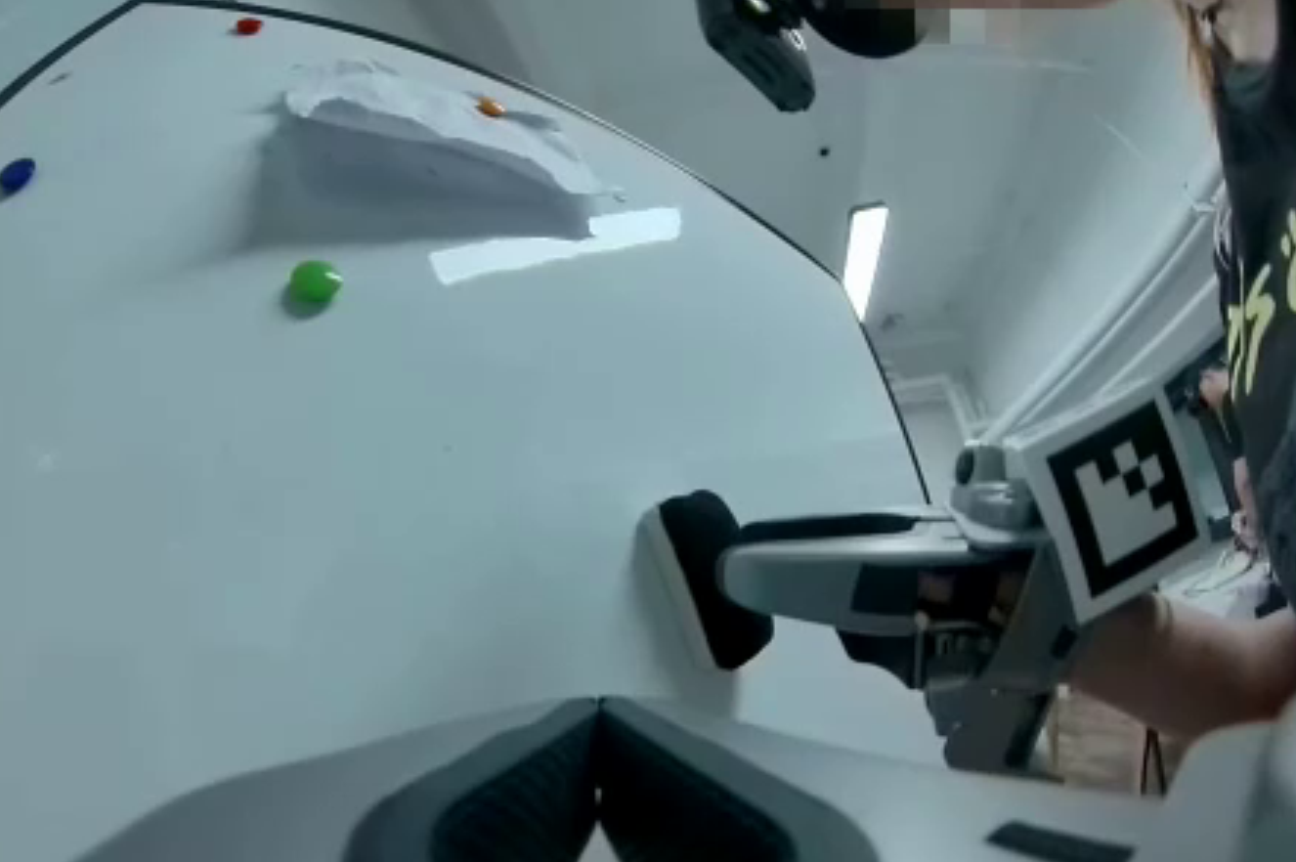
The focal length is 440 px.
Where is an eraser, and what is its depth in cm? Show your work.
Location: (693, 576)
Endpoints: (674, 496), (750, 661)
Span in pixels = √((750 - 674)² + (661 - 496)²) = 182 px
Actual span ≈ 11.0 cm
Distance = focal length · actual span / span in pixels = 440 · 11.0 / 182 = 26.6 cm
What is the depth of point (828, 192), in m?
2.396
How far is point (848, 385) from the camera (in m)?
0.578
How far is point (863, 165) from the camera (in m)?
2.164
